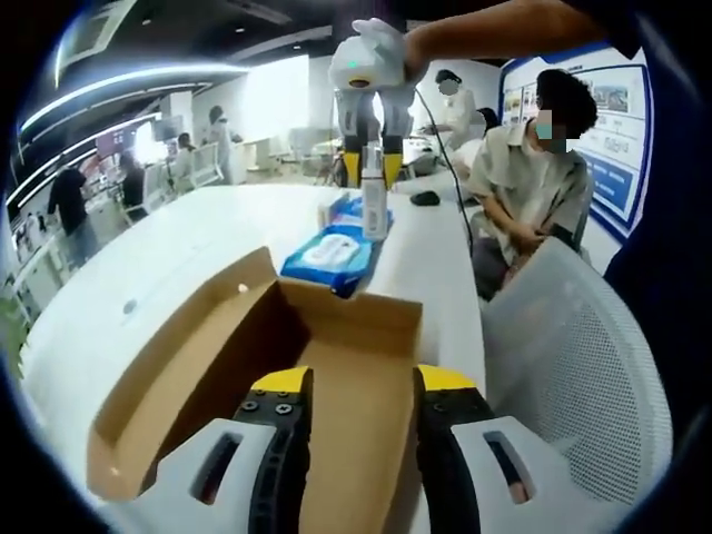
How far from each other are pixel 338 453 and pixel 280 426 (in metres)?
0.167

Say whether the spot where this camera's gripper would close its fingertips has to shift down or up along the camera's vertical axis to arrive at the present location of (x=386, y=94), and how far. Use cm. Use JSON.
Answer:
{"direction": "up", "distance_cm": 24.6}

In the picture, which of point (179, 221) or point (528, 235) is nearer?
point (179, 221)

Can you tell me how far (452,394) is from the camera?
0.077m

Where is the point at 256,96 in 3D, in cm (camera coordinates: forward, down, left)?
(356.2, -351.2, 225.4)

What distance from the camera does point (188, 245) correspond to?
0.465m

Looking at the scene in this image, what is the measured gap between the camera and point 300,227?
0.531 m

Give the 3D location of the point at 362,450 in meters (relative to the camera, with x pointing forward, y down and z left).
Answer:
(0.170, 0.173, 0.002)

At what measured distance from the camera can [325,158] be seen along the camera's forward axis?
7.574ft

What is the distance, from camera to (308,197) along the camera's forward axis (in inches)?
27.74

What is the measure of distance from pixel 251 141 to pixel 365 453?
16.056 feet

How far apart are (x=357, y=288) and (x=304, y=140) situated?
174.38 inches

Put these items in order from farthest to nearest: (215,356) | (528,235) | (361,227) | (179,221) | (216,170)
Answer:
(216,170), (528,235), (179,221), (361,227), (215,356)

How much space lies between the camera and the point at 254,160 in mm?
3967

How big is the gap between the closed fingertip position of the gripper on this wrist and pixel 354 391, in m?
0.130

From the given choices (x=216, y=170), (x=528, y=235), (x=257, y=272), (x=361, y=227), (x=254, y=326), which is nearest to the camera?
(x=254, y=326)

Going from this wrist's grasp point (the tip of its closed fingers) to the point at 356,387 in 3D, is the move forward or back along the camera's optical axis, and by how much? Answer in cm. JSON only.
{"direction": "forward", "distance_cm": 10.4}

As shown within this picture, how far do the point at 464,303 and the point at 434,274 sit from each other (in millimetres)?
81

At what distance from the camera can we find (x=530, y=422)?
0.160 meters

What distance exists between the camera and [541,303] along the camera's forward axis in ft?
0.745

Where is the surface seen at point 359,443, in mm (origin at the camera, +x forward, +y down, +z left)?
(176, 169, 5)

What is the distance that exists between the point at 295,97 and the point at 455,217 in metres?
4.738

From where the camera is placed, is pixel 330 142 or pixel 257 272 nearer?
pixel 257 272

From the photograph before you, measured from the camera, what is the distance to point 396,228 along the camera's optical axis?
534 mm

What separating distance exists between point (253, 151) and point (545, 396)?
197.99 inches

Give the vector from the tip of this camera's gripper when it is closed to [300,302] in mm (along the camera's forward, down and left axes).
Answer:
(121, -10, 66)

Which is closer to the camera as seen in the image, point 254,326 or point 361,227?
point 254,326
